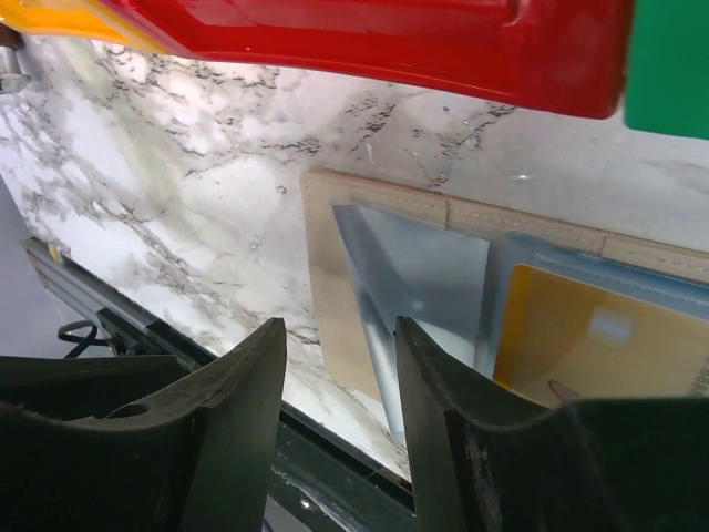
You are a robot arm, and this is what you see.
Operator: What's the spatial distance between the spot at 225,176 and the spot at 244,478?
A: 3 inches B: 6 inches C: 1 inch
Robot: B
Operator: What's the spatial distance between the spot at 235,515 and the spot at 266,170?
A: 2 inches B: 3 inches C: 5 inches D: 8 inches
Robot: C
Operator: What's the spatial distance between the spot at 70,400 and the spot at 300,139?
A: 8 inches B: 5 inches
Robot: B
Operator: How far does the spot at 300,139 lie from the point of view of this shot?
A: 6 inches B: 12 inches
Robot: A
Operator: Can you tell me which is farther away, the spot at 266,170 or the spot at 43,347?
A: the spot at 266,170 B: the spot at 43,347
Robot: B
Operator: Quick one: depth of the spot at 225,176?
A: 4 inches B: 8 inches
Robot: B
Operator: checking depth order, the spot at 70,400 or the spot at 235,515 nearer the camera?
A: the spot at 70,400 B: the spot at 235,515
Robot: B
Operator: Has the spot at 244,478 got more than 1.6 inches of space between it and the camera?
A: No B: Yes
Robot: B
